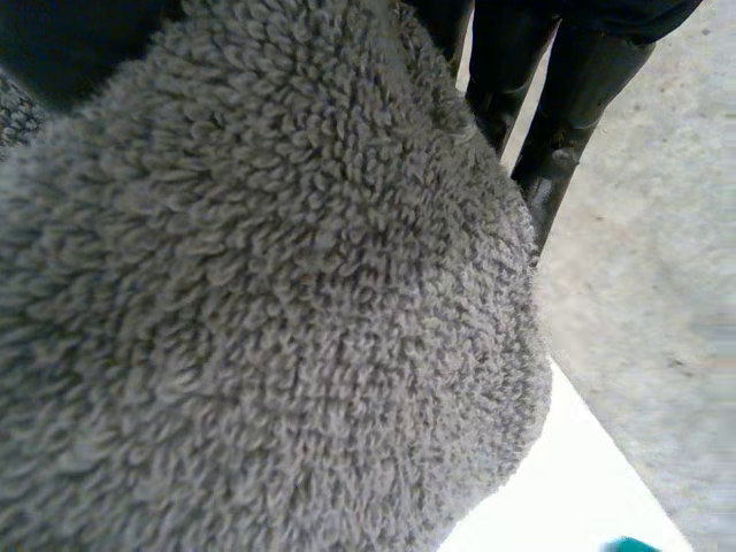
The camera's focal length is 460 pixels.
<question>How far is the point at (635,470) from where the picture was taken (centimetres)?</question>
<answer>51.3 centimetres</answer>
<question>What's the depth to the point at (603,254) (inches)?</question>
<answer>20.4 inches</answer>
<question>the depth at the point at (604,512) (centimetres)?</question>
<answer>34.6 centimetres</answer>
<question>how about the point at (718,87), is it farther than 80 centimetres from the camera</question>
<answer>No</answer>
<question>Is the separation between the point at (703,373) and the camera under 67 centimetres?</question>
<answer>Yes</answer>
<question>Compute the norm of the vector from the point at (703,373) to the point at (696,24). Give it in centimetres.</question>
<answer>36.6 centimetres</answer>
